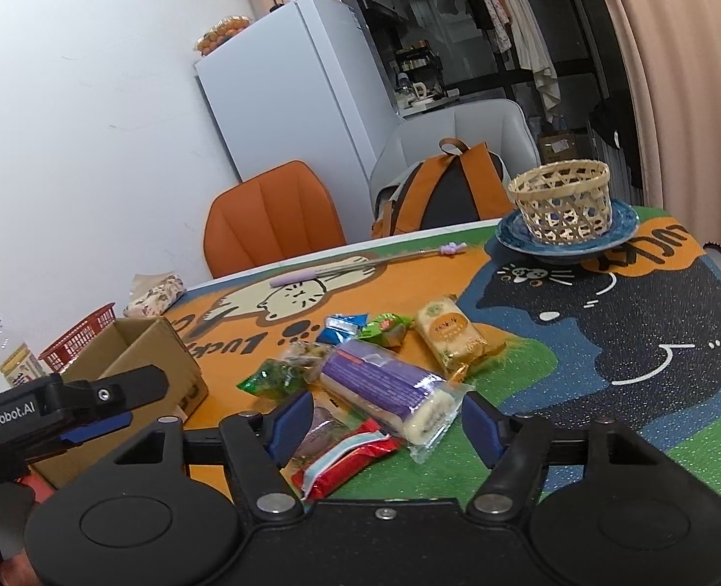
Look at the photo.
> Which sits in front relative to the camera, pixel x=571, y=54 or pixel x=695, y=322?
It's pixel x=695, y=322.
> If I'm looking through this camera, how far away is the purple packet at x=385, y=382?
Close to 24.2cm.
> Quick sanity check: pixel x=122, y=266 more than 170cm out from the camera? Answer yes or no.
No
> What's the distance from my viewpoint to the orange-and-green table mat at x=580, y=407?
I'd estimate 19.4cm.
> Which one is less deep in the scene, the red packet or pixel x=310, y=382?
The red packet is closer.
